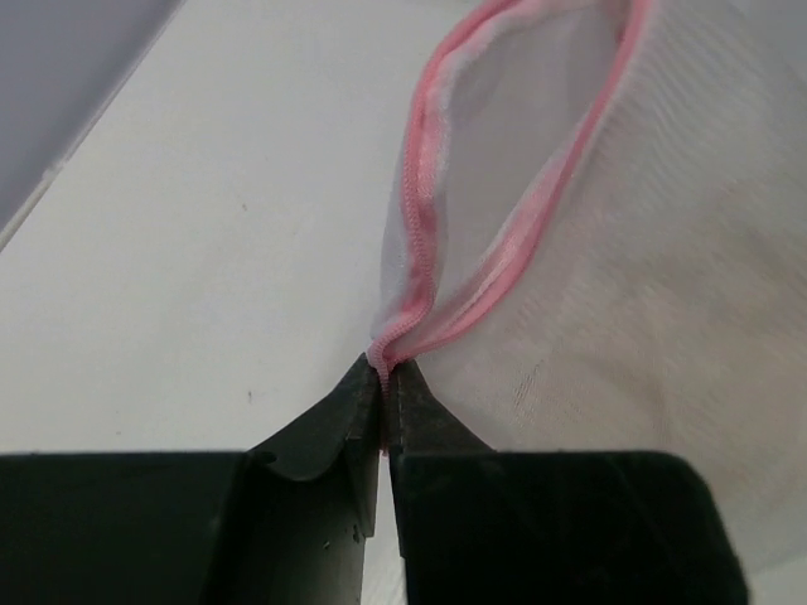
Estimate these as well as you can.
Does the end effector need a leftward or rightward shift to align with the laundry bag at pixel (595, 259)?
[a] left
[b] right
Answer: [b]
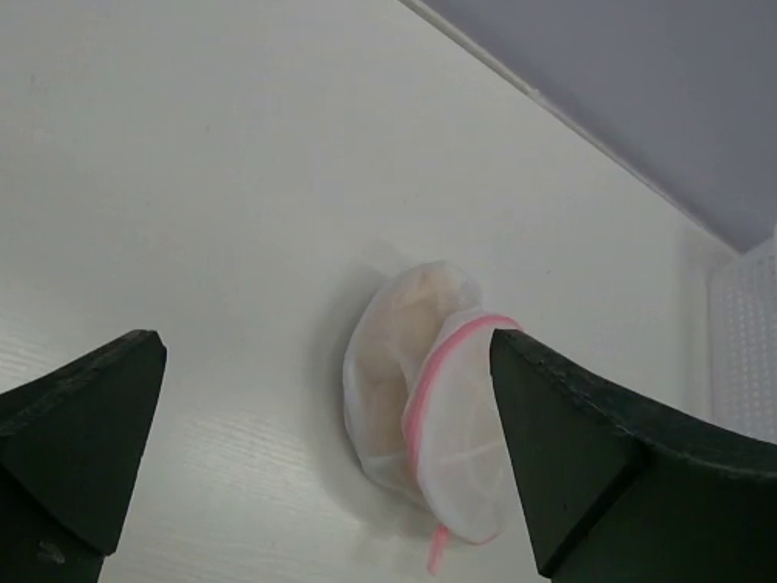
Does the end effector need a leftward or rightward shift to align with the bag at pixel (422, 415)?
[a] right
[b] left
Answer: [a]
